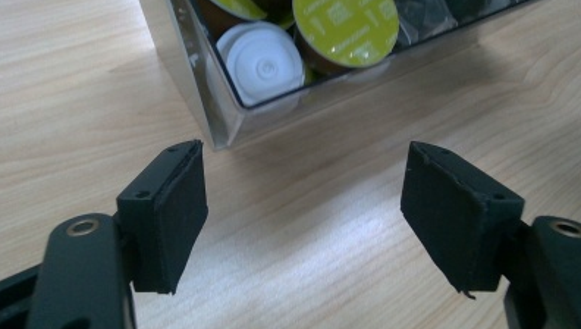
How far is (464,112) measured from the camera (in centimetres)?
24.3

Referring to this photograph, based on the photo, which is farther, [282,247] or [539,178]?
[539,178]

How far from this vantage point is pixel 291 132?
223mm

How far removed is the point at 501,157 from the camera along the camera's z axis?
22.1 centimetres

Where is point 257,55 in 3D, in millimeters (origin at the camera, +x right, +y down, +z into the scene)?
(-15, -51, 148)

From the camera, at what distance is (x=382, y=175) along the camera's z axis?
0.682 ft

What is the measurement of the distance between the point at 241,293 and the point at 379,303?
72 millimetres

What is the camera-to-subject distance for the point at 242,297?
162 millimetres

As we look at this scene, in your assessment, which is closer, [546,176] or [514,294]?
[514,294]

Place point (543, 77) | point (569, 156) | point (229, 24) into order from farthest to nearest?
1. point (543, 77)
2. point (569, 156)
3. point (229, 24)

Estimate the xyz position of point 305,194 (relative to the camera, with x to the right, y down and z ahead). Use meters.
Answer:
(0.009, 0.019, 0.197)

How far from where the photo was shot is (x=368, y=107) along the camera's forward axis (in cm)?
24.0

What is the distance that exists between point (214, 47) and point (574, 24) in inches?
14.67

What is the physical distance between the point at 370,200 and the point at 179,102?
152 millimetres

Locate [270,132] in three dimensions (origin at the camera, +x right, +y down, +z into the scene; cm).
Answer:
(-1.4, -2.2, 22.3)

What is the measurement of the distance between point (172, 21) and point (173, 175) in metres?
0.106

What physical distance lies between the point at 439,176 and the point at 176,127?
0.182 m

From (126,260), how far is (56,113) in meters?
0.210

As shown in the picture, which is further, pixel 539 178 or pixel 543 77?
pixel 543 77

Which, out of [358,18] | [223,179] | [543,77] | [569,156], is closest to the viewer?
[358,18]

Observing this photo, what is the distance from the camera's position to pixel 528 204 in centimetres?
20.2

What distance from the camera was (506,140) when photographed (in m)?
0.230

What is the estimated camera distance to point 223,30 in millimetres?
171
